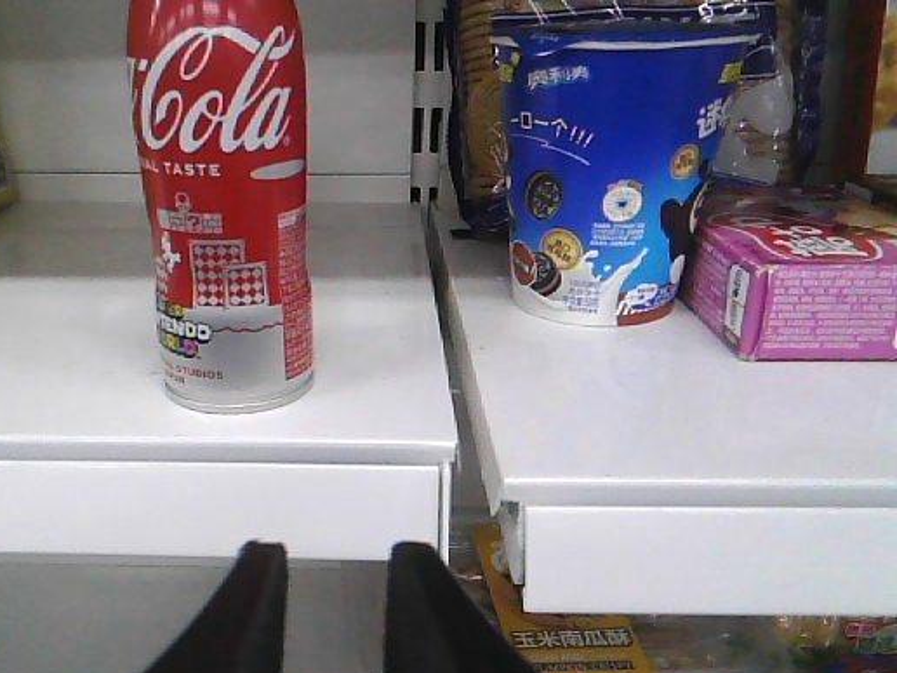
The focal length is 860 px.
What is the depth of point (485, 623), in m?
0.094
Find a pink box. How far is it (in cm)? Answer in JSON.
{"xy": [790, 277], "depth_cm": 29.5}
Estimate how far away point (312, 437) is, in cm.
26.4
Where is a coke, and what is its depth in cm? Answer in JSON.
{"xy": [214, 68], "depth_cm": 23.7}
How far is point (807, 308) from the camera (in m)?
0.298
